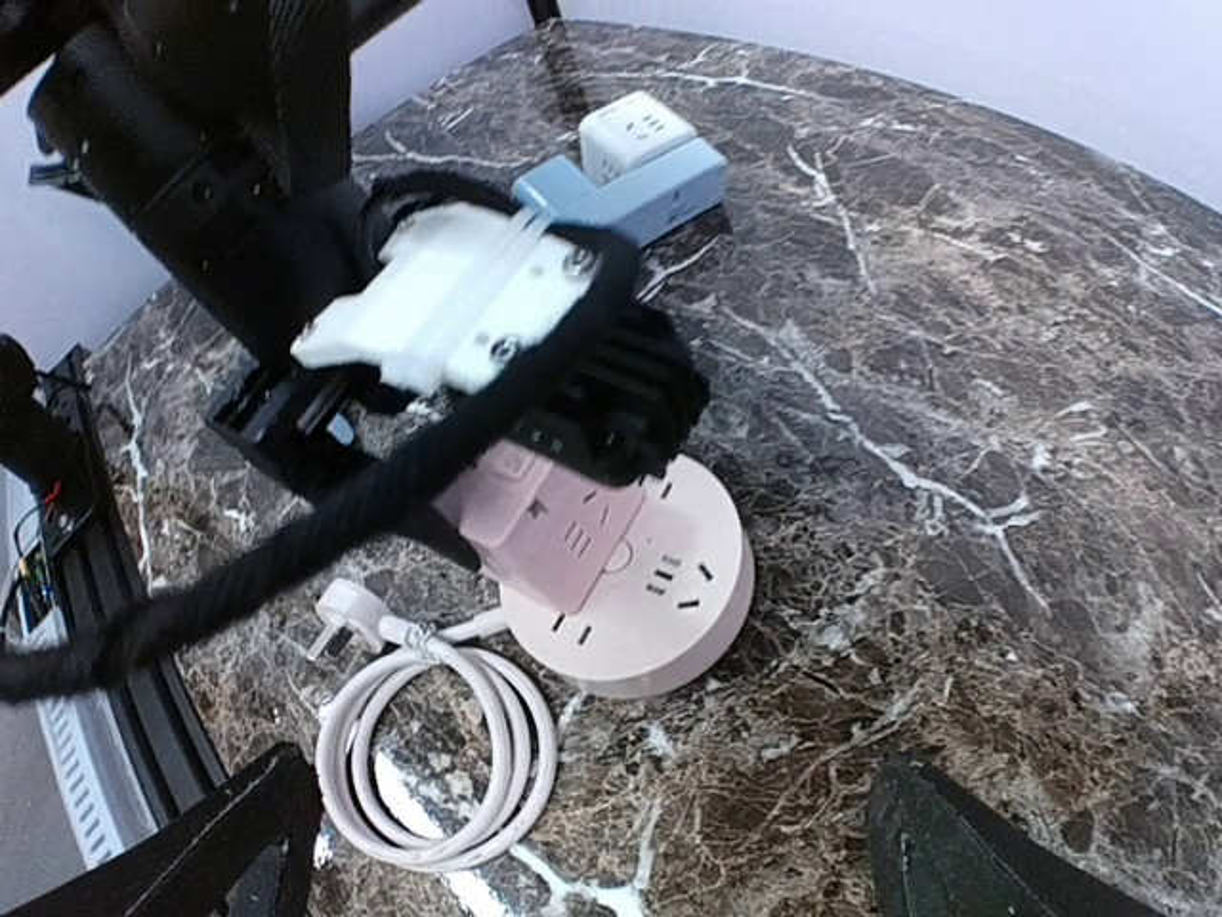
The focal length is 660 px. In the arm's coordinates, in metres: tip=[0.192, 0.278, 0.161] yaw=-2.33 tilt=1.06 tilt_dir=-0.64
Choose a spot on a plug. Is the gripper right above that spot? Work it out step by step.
Plug: at (631, 132)
Spot straight below the gripper: (683, 827)
Error right in the image ~ 0.007 m, ignoring height (the point only appears left of the landing spot because of the viewpoint)
Error up in the image ~ 0.373 m
Image right, in the arm's axes = (cos(yaw), sin(yaw)) = (cos(-2.33), sin(-2.33)) = (-0.688, -0.725)
Image up, in the arm's axes = (-sin(yaw), cos(yaw)) = (0.725, -0.688)
Move = error right * image right + error up * image up = 0.007 * (-0.688, -0.725) + 0.373 * (0.725, -0.688) = (0.266, -0.262) m
New position = tip + move = (0.192, 0.278) + (0.266, -0.262) = (0.458, 0.016) m
Distance to move = sqrt(0.266**2 + (-0.262)**2) = 0.373 m
Lined up (within 0.02 m)? 0.373 >= 0.02, so no
